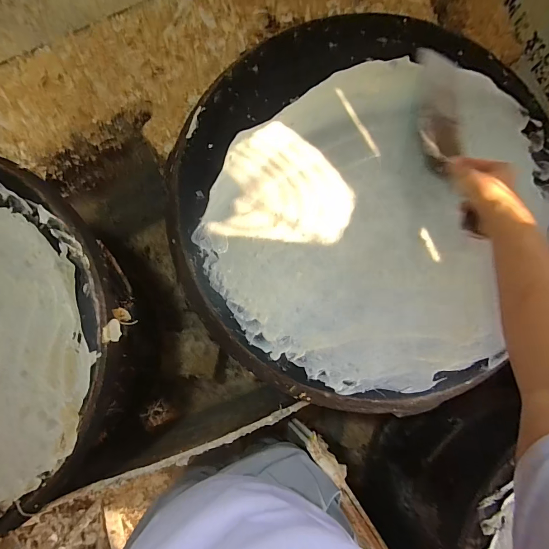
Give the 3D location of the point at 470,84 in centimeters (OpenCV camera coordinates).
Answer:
(29.1, -28.1, 58.1)

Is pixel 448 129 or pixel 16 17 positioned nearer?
pixel 448 129

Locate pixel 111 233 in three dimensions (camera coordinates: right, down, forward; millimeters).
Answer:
(-559, -136, 1163)

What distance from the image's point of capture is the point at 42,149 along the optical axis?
66.7 cm

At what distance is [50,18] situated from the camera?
0.645 meters

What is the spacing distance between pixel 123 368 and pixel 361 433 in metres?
0.694

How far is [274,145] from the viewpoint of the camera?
0.552 metres

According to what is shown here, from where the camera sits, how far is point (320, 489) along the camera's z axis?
0.501 meters

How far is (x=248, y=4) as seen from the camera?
721mm

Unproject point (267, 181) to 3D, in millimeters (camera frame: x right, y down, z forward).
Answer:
(-13, -139, 544)

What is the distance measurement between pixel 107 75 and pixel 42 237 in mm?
376

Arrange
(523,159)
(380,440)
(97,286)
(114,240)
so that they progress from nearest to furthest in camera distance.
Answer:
(97,286) → (523,159) → (380,440) → (114,240)

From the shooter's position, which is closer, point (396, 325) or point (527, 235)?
point (527, 235)

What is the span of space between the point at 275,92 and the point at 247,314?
35.3cm

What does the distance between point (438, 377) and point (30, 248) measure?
0.641 metres

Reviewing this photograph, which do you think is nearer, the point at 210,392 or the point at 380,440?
the point at 380,440

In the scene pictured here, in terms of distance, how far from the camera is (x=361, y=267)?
1.749ft

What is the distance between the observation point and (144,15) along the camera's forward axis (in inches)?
27.97

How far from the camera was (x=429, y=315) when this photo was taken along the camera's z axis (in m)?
0.538

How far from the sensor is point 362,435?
0.982 m

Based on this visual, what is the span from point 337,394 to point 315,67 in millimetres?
510

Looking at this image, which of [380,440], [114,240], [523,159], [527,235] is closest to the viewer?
[527,235]

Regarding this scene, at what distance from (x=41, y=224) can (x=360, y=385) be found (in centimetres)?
54.0
